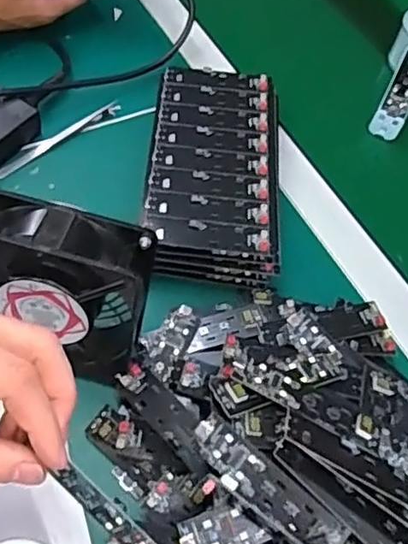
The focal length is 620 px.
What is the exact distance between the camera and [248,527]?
1.182 feet

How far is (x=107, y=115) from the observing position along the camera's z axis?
0.562m

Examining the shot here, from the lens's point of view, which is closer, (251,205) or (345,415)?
(345,415)

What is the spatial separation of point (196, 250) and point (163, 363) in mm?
83

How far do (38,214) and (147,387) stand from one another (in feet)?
0.441

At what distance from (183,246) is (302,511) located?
0.604 feet

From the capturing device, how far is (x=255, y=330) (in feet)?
1.493

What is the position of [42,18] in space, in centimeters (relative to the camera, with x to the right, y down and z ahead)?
(-15.7, -24.7, 57.2)

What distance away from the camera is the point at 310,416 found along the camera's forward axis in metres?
0.379

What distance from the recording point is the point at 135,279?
351 mm

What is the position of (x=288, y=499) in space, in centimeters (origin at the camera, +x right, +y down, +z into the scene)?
(4.4, 11.9, 35.8)

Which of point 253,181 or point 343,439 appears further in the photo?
point 253,181

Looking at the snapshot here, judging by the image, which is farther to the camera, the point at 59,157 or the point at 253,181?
the point at 59,157

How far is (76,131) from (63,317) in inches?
8.94

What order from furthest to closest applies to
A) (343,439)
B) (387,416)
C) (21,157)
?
(21,157), (387,416), (343,439)

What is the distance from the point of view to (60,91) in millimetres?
558

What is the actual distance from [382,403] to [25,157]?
34.0 cm

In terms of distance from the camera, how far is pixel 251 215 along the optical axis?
47.1 centimetres

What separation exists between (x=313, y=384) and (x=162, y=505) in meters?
0.115

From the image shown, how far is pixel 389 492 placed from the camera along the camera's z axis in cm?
36.5

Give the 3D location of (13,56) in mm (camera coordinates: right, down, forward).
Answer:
(-192, -216, 592)

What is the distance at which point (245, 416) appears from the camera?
1.227ft

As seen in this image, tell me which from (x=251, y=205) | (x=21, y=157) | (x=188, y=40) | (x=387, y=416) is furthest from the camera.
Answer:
(x=188, y=40)
